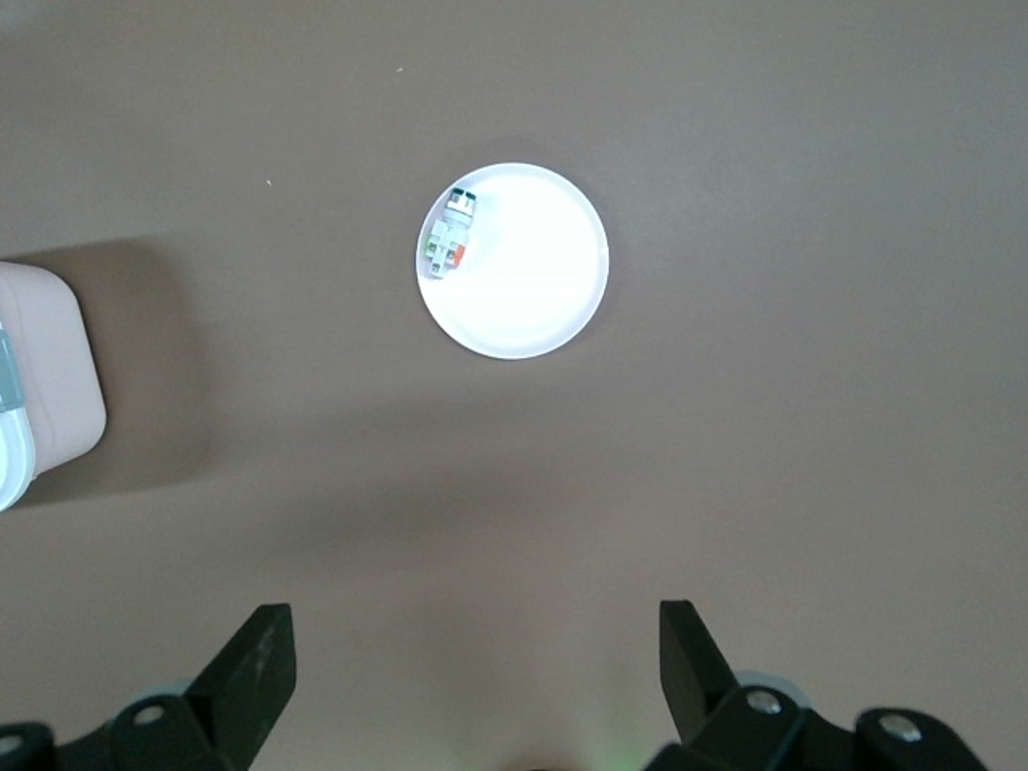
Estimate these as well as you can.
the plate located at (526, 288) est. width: 19 centimeters
